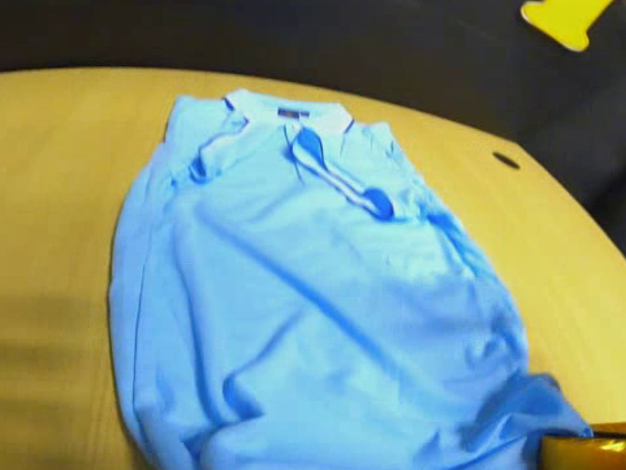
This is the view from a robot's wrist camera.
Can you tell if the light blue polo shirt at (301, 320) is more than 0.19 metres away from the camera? yes
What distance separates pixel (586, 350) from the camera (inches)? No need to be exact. 13 inches
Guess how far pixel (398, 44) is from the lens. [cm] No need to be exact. 60 centimetres
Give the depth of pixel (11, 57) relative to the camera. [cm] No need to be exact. 49 centimetres
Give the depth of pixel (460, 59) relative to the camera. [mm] 620 millimetres
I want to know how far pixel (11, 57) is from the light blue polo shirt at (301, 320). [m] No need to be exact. 0.66 metres
